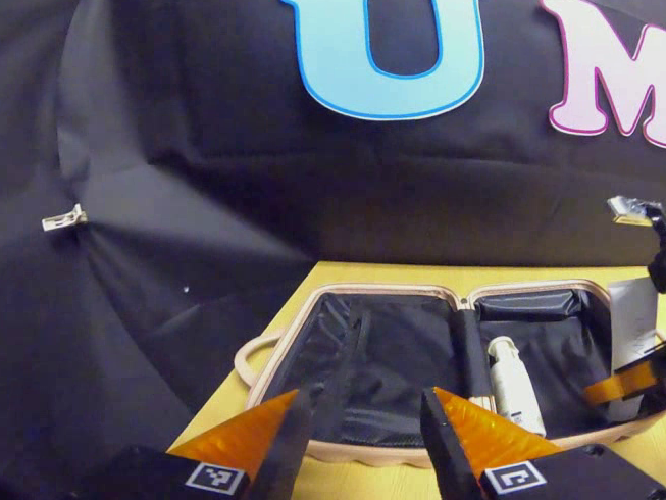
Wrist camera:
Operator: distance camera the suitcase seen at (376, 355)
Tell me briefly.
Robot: About 37.9 cm.
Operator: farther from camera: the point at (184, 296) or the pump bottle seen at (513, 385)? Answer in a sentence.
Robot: The point at (184, 296) is deeper.
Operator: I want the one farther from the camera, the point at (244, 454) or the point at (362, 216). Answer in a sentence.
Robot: That would be the point at (362, 216).
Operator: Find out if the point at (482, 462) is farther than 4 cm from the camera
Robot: Yes.
